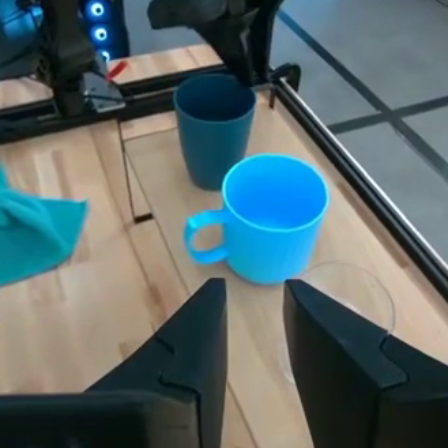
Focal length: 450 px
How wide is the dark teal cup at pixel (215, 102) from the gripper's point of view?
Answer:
About 6.7 centimeters.
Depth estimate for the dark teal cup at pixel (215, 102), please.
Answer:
About 45.6 centimeters.
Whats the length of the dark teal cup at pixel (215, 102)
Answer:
About 11.6 centimeters.
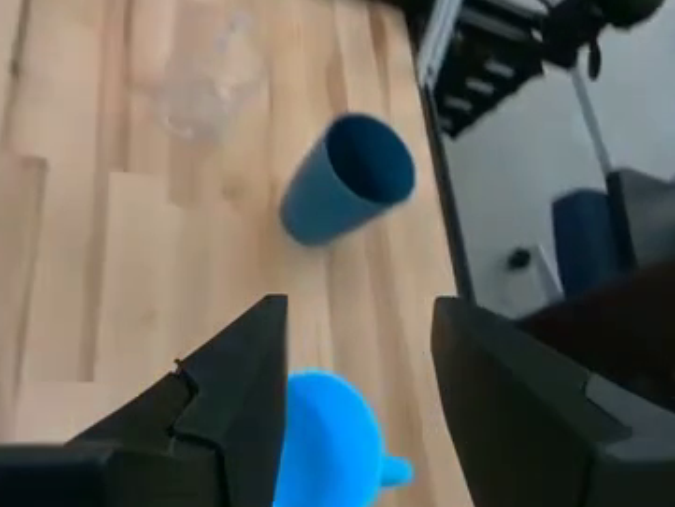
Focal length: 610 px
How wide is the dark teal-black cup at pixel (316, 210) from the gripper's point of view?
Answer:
About 6.5 centimeters.
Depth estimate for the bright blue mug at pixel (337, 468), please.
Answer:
About 37.8 centimeters.
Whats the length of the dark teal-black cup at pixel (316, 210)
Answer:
About 11.6 centimeters.
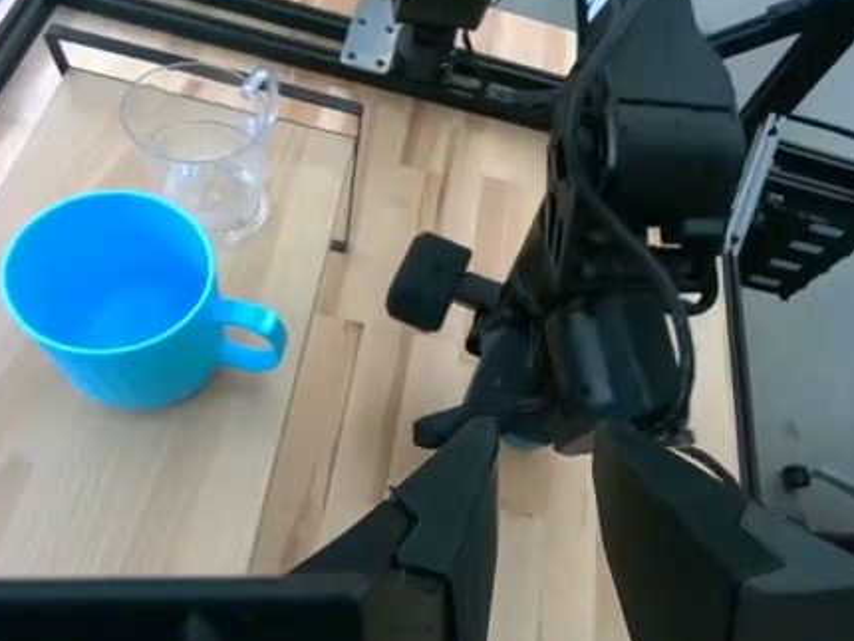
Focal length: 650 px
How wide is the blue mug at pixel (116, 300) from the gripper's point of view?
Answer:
About 10.8 centimeters.
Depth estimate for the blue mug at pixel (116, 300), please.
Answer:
About 34.4 centimeters.
